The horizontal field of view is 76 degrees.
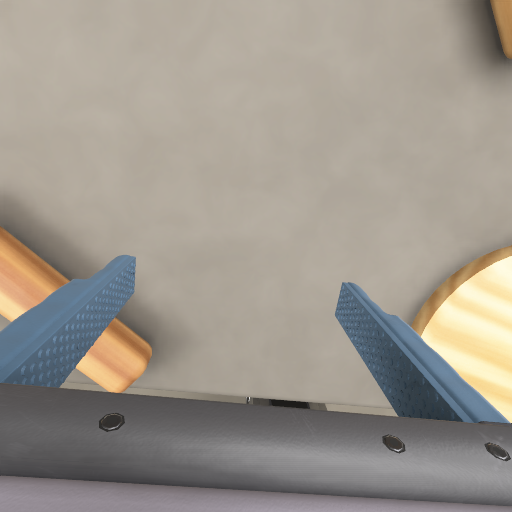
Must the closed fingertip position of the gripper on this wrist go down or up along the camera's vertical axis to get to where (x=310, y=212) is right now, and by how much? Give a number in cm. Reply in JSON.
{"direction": "up", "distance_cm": 6.5}

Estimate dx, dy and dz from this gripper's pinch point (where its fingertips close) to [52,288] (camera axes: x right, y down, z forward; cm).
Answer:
(-18.2, 1.1, 10.1)

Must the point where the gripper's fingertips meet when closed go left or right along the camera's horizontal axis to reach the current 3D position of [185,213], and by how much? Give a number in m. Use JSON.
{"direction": "left", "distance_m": 0.061}

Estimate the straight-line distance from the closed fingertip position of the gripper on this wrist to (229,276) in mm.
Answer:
148

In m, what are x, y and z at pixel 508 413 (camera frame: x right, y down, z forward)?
(0.306, 0.191, 0.395)

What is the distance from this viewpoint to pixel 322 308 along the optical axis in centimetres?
37.2

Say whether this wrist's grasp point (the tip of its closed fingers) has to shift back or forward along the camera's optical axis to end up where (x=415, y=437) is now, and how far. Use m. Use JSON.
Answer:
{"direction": "back", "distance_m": 0.135}

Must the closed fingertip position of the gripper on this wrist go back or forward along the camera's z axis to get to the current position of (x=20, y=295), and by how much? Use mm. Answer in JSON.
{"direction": "forward", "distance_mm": 87}

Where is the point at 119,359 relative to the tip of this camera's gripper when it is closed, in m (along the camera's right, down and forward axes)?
(-0.123, 0.082, 0.113)

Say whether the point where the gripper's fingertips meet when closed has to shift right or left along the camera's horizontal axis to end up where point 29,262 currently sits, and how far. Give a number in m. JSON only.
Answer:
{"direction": "left", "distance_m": 0.205}

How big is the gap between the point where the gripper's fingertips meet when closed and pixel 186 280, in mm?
159

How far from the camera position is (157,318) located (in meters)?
0.36

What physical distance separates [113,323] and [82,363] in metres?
0.05

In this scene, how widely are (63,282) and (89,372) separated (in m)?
0.09

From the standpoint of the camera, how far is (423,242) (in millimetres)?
357

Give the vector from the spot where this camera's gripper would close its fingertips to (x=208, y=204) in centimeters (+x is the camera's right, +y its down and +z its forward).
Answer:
(-3.8, -7.2, 12.4)

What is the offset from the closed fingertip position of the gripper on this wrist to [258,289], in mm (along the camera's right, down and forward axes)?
(13, 17, 153)

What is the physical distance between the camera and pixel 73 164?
1.026 ft

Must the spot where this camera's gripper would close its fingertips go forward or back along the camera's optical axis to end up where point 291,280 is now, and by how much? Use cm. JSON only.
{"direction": "forward", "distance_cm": 15.3}

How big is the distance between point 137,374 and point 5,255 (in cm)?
16.3
